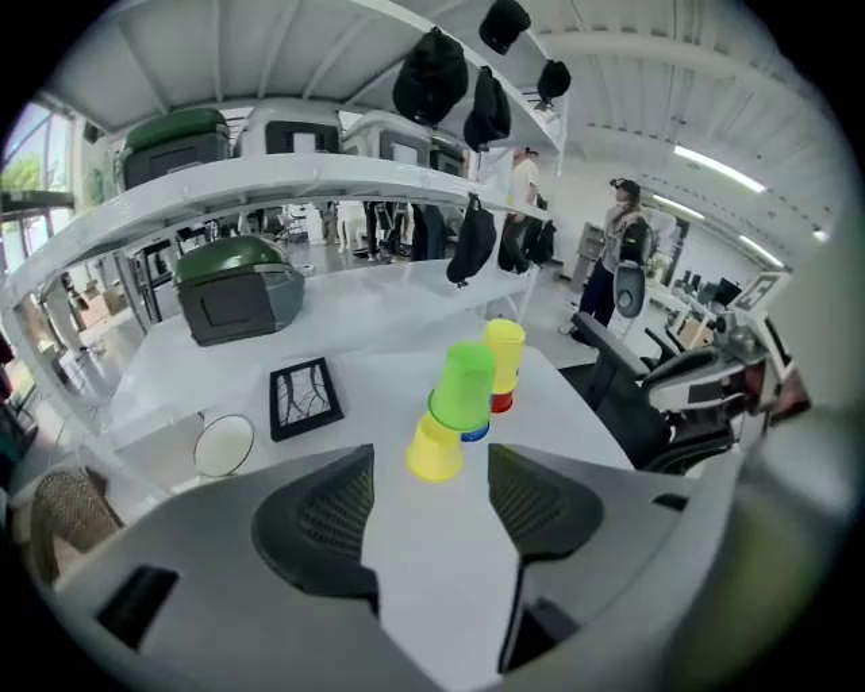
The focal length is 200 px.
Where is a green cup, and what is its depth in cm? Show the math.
Position in the image: (461, 398)
Opposite edges: (456, 430), (467, 342)
Apparent size = √((467 − 456)² + (430 − 342)²) = 89 px
True size ≈ 9.2 cm
Distance = focal length × true size / apparent size = 200 × 9.2 / 89 = 20.7 cm
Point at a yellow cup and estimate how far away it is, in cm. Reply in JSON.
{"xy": [434, 454], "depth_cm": 20.6}
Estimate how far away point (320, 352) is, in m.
0.441
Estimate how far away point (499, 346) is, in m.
0.232
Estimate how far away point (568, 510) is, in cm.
4.2
